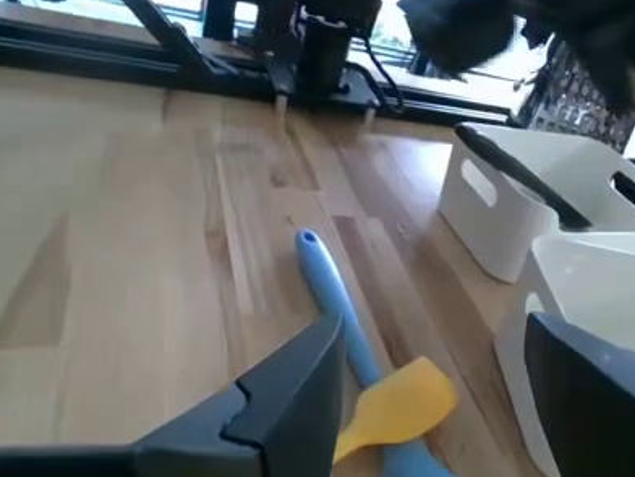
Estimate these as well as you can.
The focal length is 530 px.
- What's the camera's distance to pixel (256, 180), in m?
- 0.469m
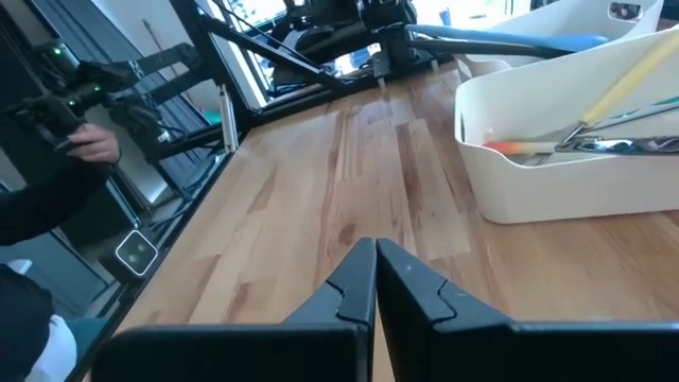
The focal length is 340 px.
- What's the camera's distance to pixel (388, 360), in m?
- 0.226m
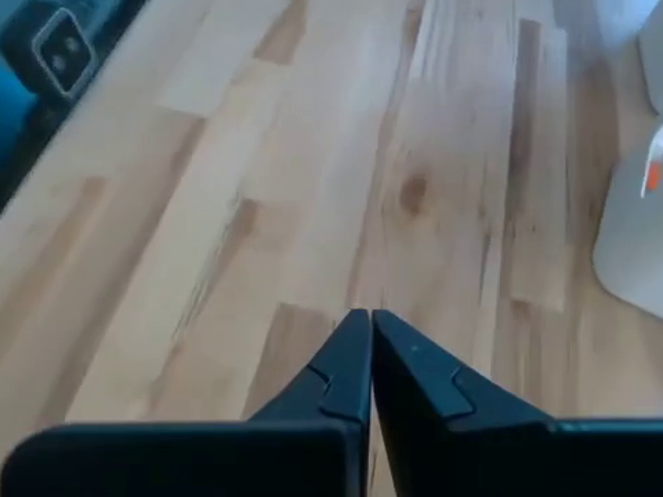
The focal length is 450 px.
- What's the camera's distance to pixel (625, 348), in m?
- 0.276m
